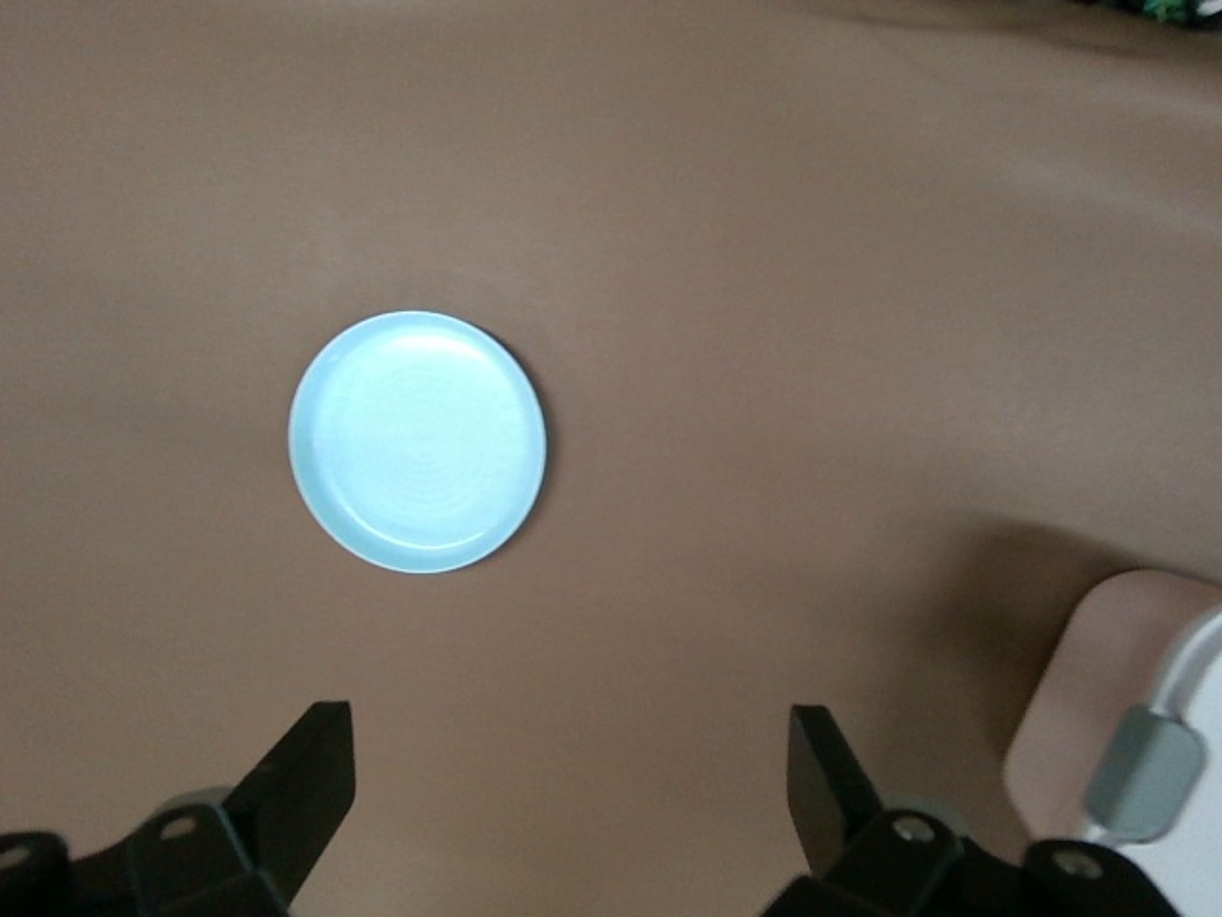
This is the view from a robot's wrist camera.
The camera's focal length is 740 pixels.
Query: I'm curious how wide the blue plate is. I need it in cm.
Result: Approx. 18.7 cm.
Query: Guess how far the blue plate is from the lens. I need it in cm.
Result: Approx. 53.1 cm.
